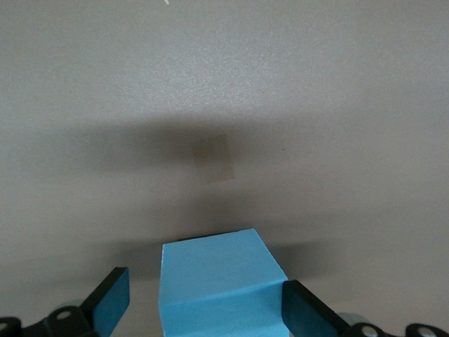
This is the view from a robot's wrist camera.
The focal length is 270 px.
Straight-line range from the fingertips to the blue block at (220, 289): 3.5 centimeters.
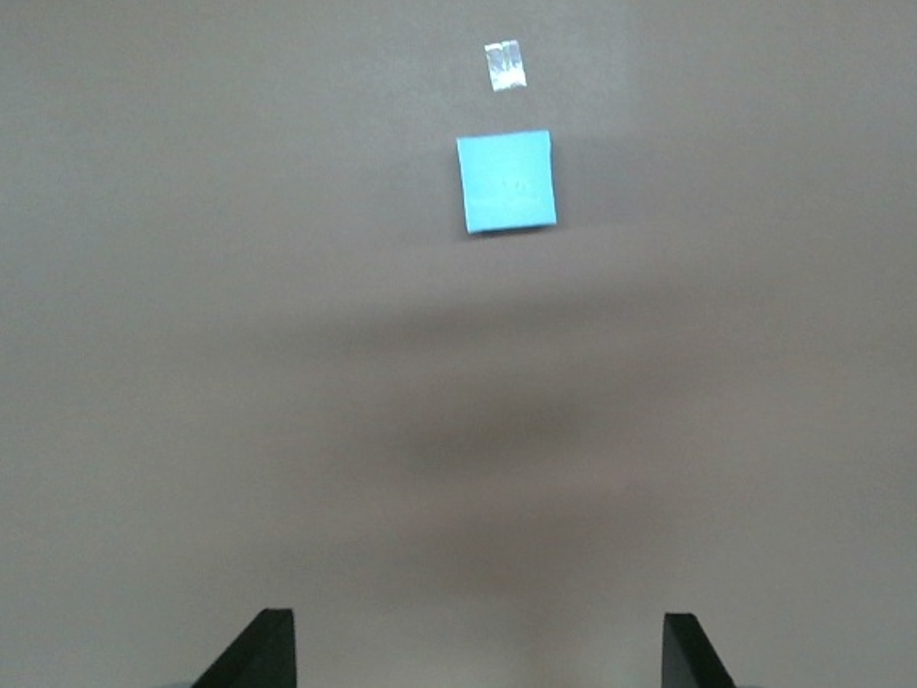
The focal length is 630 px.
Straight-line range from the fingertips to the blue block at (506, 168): 36.9 centimeters.
